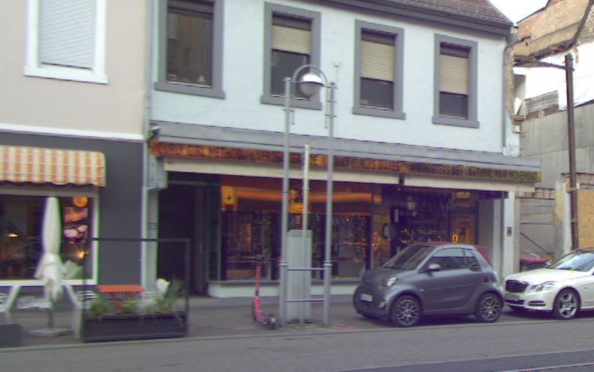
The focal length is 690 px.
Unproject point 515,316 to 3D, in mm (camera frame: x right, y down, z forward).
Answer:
(4378, 2514, 13306)

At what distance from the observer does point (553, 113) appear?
28481 millimetres

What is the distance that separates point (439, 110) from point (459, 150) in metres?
2.37

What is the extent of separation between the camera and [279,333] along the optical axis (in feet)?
36.5

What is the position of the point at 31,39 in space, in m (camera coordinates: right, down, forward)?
(-5.11, -2.75, 15.28)

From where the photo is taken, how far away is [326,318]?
12.8 m

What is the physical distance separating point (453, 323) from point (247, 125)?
6736 mm

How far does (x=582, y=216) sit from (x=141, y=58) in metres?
12.6

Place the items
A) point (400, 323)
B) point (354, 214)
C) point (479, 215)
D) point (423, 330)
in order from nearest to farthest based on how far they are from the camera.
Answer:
point (423, 330) → point (400, 323) → point (354, 214) → point (479, 215)

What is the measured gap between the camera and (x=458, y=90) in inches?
809

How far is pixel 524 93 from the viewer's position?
101ft

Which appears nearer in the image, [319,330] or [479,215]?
[319,330]

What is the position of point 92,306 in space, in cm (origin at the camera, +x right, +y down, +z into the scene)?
(-299, 176, 1113)

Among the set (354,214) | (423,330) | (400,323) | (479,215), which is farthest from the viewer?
(479,215)

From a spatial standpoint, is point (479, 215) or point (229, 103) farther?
point (479, 215)

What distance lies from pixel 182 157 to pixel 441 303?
5.73 m

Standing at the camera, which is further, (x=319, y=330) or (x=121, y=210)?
(x=121, y=210)

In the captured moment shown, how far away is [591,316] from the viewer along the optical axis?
520 inches

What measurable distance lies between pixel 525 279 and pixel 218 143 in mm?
6863

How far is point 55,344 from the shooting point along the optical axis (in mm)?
10309

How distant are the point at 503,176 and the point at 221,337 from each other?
29.1ft

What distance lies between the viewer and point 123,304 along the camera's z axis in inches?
443

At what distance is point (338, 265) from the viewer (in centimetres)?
1764
